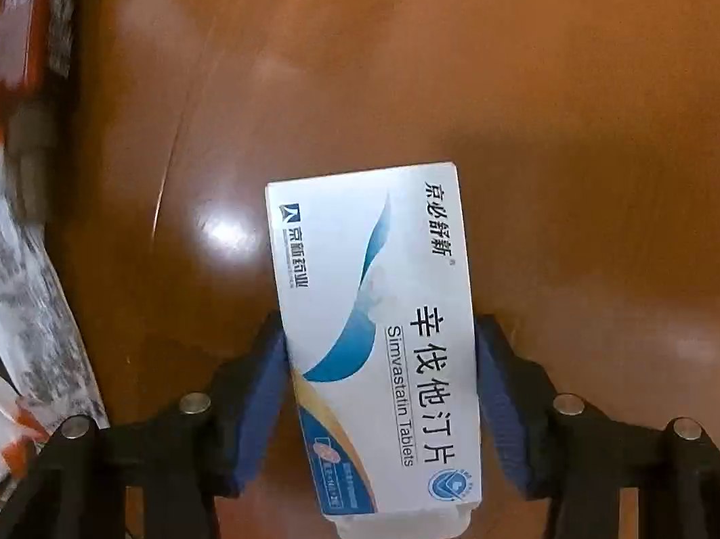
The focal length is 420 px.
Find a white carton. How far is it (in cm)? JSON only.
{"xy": [368, 251], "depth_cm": 10.8}
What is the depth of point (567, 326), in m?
0.12
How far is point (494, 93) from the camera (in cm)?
11.8
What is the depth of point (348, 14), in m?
0.12
